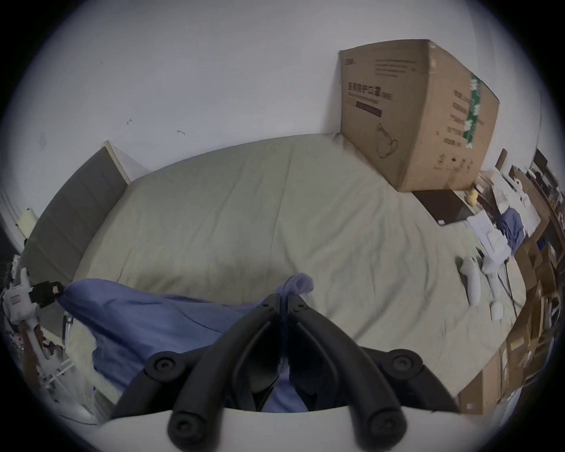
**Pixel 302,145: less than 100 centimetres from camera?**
Yes.

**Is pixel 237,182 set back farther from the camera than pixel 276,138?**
No.

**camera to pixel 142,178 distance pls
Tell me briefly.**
Somewhere near 83.6 centimetres.

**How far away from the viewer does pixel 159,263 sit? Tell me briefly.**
37.5 centimetres.

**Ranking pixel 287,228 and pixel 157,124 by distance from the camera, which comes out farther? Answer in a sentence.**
Pixel 157,124 is more distant.

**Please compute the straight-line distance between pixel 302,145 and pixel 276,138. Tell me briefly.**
Approximately 18.7 centimetres.

